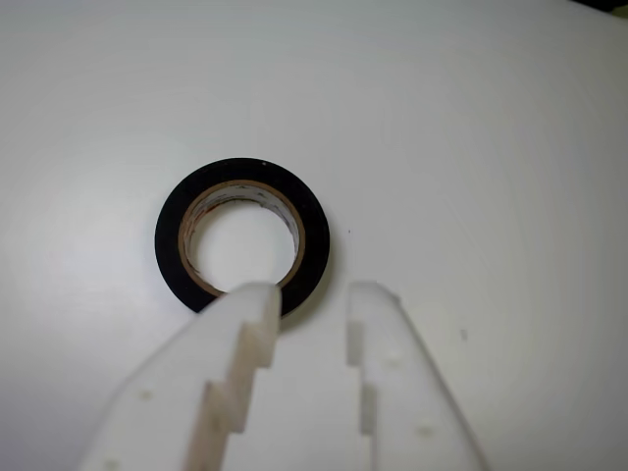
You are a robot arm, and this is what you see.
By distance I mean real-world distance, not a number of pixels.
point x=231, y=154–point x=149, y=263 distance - 12 cm
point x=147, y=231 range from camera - 22 cm
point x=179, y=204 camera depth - 20 cm
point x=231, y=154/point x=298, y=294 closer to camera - Point x=298, y=294
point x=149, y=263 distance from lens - 21 cm
